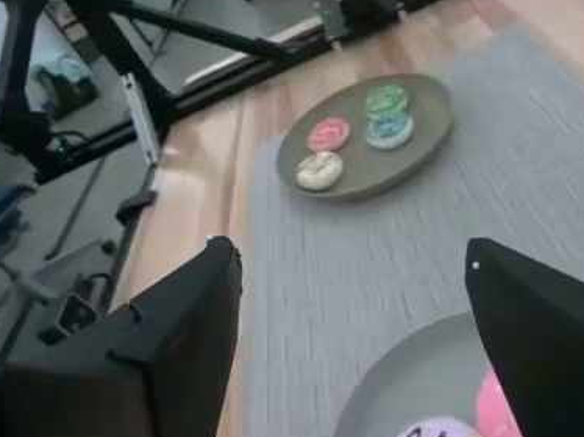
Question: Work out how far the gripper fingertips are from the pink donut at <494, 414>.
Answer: 21 cm from the fingertips.

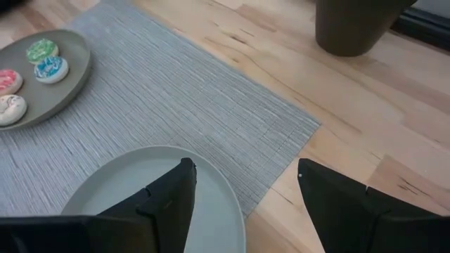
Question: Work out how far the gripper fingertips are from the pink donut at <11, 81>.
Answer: 43 cm from the fingertips.

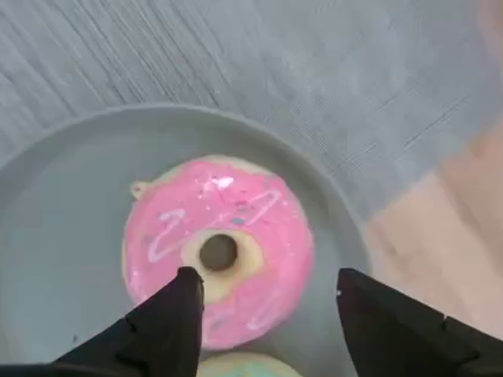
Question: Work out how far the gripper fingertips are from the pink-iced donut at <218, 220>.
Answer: 5 cm from the fingertips.

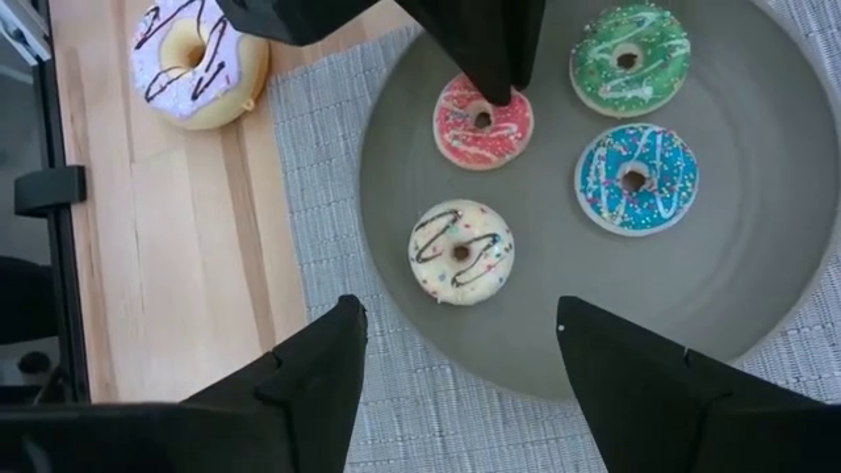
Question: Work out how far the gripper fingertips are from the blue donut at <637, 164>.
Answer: 12 cm from the fingertips.

